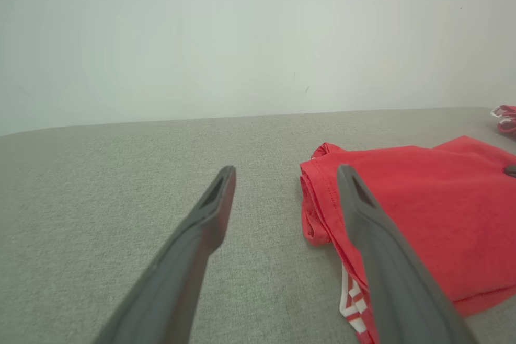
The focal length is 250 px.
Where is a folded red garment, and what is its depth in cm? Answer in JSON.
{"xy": [450, 218], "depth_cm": 21.1}
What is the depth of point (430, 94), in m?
0.683
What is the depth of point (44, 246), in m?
0.197
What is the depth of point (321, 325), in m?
0.167
